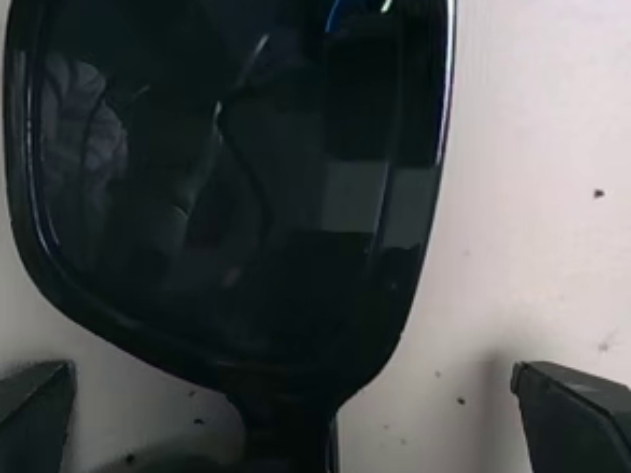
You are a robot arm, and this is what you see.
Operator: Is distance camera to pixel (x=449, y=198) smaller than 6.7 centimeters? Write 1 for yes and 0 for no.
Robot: 0
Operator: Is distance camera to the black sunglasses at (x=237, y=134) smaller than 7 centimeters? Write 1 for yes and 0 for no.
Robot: 0
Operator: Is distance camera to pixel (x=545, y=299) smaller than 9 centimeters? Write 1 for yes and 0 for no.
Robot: 0
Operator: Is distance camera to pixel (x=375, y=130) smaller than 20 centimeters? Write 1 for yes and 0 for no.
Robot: 1
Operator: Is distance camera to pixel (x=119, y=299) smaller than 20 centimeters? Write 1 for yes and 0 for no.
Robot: 1
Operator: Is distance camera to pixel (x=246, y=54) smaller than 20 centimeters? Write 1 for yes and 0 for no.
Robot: 1
